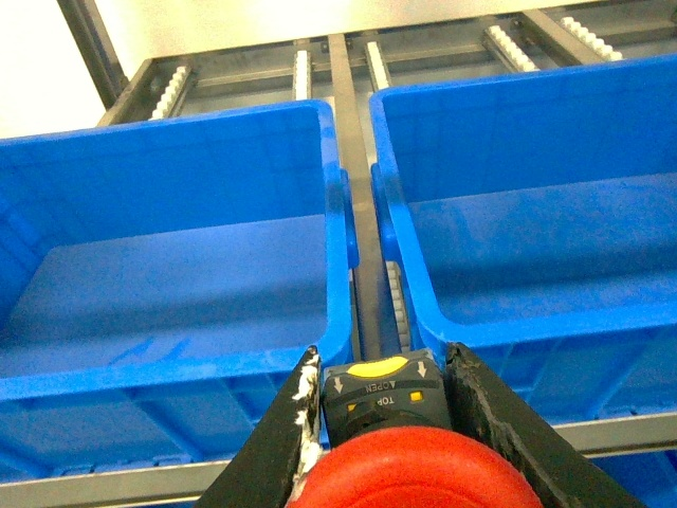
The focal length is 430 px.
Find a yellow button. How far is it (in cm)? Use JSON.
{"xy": [372, 369], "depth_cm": 9.4}
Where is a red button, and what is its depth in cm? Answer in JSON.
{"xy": [403, 466], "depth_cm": 6.2}
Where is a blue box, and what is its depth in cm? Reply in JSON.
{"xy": [177, 253], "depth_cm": 54.6}
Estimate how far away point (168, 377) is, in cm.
24.9
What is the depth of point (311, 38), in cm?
100.9
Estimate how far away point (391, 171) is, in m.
0.370
